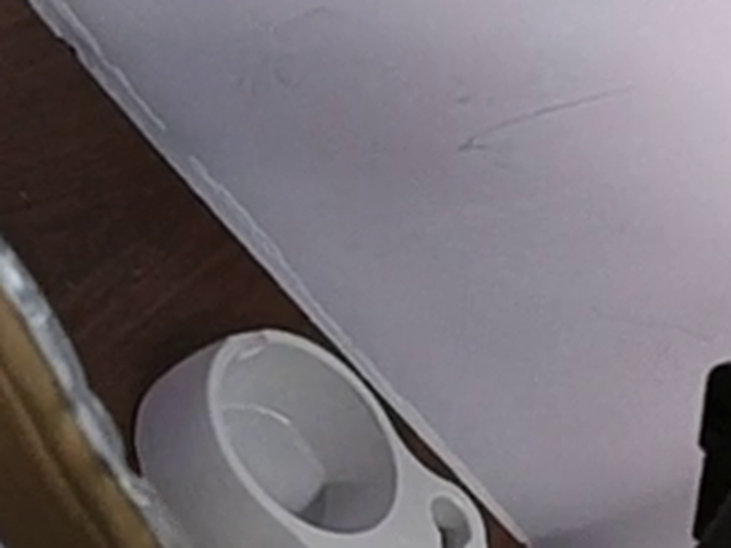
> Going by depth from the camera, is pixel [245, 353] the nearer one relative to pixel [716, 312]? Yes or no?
yes
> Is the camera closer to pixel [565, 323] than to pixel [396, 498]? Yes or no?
no
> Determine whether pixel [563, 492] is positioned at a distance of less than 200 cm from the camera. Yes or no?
yes
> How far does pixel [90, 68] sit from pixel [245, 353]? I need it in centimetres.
32.9 cm
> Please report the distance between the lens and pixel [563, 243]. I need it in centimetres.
62.8 cm
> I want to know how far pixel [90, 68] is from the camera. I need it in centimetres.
70.1 cm
